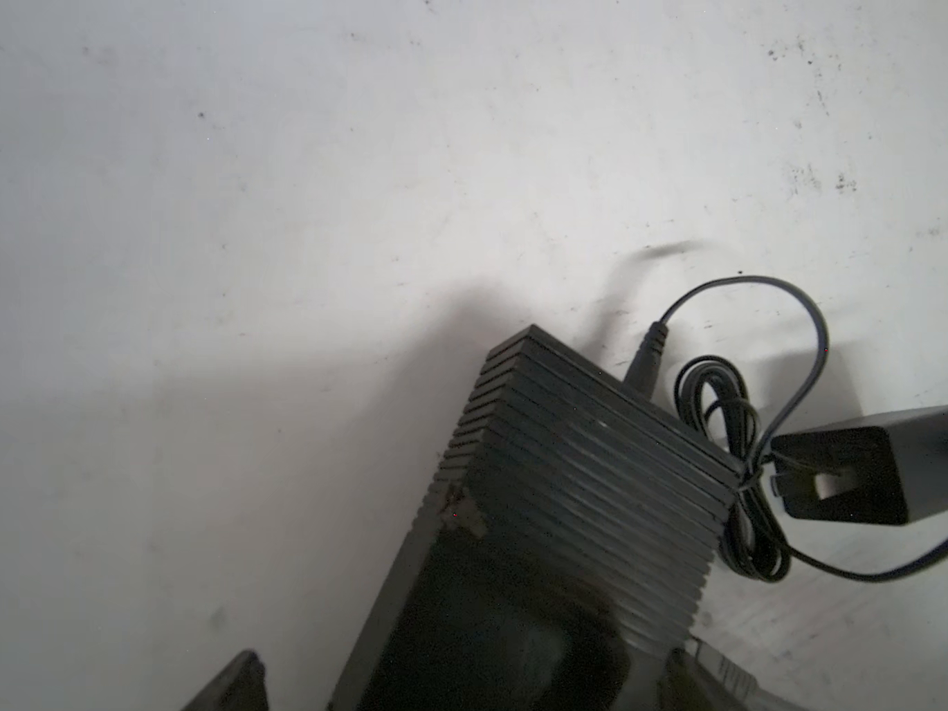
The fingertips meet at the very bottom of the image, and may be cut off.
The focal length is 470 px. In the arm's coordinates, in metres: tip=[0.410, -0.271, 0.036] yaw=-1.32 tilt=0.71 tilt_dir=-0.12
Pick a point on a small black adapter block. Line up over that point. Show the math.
Small black adapter block: pixel (888, 468)
Going straight down, the gripper lands at: (455, 674)
Offset right in the image ≈ 0.119 m
Offset up in the image ≈ 0.040 m
Image right, in the arm's axes = (cos(yaw), sin(yaw)) = (cos(-1.32), sin(-1.32)) = (0.248, -0.969)
Image up, in the arm's axes = (-sin(yaw), cos(yaw)) = (0.969, 0.248)
Move = offset right * image right + offset up * image up = 0.119 * (0.248, -0.969) + 0.040 * (0.969, 0.248) = (0.068, -0.105) m
New position = tip + move = (0.410, -0.271) + (0.068, -0.105) = (0.478, -0.376) m
Distance to move = sqrt(0.068^2 + (-0.105)^2) = 0.125 m
Lined up to begin with (within 0.02 m)? 0.125 >= 0.02, so no
